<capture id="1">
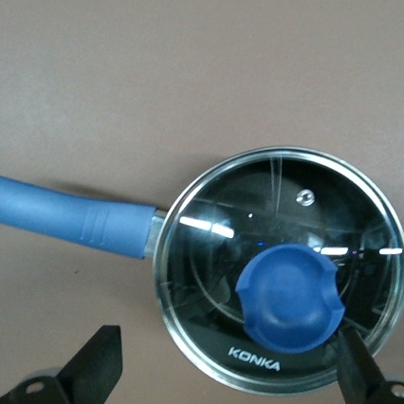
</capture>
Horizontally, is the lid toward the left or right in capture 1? right
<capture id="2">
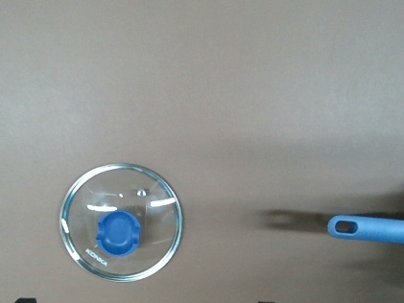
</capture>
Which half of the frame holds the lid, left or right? left
